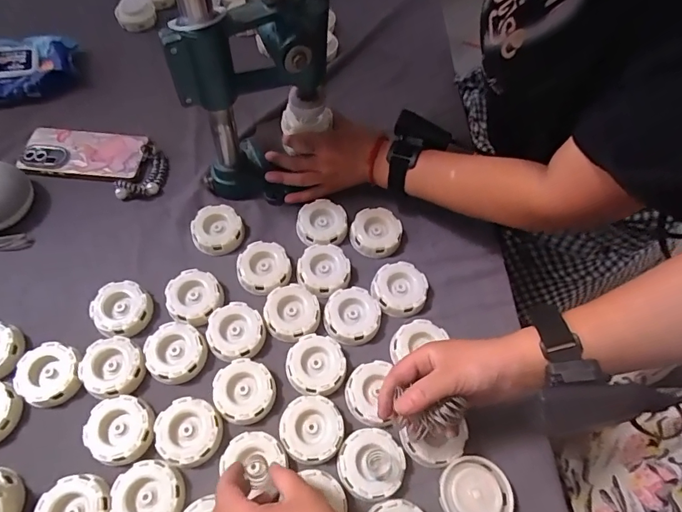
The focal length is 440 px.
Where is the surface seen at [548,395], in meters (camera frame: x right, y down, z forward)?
(0.148, 0.100, 0.326)

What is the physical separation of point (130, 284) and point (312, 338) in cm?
22.1

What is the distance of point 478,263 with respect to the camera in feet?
1.847

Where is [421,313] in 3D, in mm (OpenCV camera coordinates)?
(93, 68, 526)

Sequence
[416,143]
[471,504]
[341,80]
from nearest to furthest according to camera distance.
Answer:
[471,504] → [416,143] → [341,80]

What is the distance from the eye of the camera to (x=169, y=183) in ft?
1.982

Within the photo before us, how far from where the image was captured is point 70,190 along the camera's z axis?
0.579 meters

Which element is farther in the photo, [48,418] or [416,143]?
[416,143]

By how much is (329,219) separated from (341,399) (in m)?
0.221

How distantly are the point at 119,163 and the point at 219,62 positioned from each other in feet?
0.849

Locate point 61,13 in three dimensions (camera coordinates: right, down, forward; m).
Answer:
(-0.783, -0.678, 1.210)

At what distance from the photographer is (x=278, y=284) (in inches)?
20.31

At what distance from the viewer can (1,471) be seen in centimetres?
40.0

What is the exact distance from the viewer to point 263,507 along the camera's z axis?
32.0 cm

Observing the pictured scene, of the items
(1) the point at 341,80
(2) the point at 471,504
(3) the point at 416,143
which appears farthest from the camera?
(1) the point at 341,80

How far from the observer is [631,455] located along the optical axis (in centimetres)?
41.6

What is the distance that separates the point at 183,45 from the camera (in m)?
0.402

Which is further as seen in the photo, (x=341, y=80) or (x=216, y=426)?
(x=341, y=80)

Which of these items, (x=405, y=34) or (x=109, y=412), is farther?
(x=405, y=34)

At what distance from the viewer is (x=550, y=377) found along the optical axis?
1.111 ft

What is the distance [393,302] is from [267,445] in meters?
0.204

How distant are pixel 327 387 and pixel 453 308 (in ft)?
0.598

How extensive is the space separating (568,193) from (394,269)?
19.4 cm
